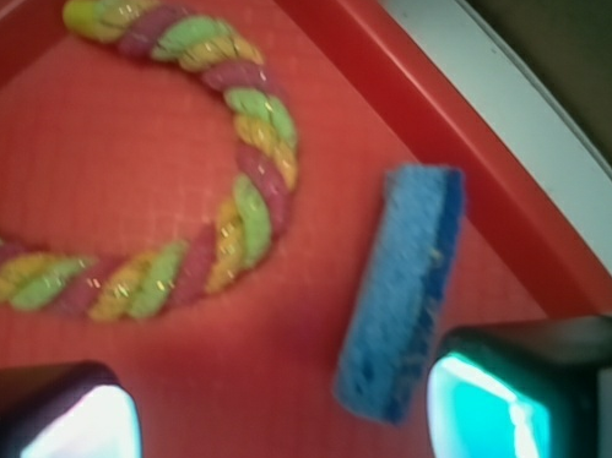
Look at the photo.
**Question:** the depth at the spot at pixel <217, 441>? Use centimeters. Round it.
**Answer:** Around 11 centimeters.

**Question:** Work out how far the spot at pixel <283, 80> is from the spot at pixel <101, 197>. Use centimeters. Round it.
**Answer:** Around 7 centimeters.

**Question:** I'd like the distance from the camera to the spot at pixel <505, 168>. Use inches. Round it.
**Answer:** Around 5 inches.

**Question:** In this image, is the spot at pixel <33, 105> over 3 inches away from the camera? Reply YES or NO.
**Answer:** YES.

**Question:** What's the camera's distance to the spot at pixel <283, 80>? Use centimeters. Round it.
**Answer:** Around 13 centimeters.

